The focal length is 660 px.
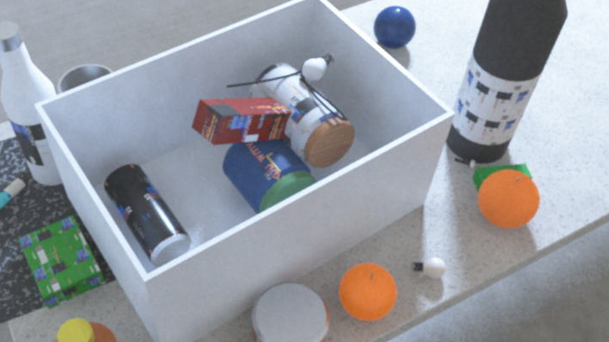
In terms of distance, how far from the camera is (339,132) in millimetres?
783

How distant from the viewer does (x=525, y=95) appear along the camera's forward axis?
819 mm

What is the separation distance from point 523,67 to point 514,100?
54mm

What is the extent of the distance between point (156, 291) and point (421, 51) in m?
0.630

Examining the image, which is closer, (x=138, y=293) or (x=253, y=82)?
(x=138, y=293)

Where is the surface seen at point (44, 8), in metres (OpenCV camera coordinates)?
(-0.476, -0.296, 1.186)

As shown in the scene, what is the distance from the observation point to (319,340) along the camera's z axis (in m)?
0.703

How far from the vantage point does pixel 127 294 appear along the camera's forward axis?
75.1 cm

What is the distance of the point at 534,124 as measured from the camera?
0.968m

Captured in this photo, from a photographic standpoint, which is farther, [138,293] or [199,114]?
[199,114]

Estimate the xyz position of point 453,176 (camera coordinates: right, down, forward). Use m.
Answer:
(0.201, 0.007, 0.897)

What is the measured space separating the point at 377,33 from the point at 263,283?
0.474 m

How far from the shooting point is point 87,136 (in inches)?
30.62

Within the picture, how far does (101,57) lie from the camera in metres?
1.331

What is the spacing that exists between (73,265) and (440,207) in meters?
0.459

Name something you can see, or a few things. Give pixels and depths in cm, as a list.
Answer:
- jar (266, 172): 77.5 cm
- bottle (508, 58): 77.0 cm
- box (61, 262): 74.5 cm

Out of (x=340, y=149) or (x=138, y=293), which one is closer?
(x=138, y=293)

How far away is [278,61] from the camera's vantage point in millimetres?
900
